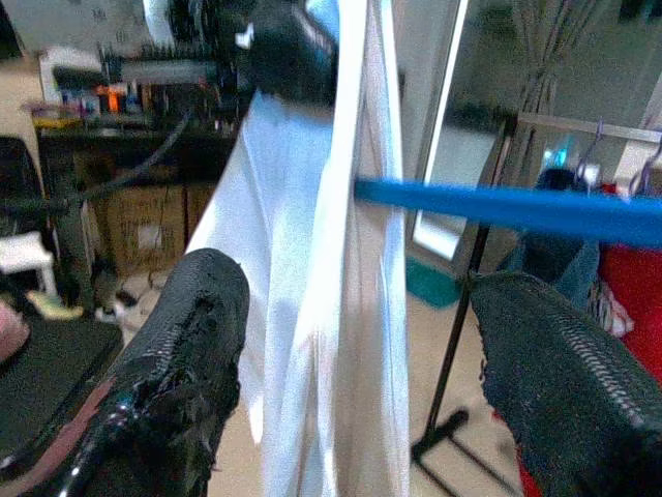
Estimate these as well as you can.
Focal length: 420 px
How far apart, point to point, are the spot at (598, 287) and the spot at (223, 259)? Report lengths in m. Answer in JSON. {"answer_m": 0.772}
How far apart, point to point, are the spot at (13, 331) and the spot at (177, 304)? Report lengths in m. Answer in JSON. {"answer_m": 0.949}
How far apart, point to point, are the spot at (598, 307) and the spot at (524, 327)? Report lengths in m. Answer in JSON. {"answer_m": 0.750}
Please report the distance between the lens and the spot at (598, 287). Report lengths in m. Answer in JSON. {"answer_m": 0.698}
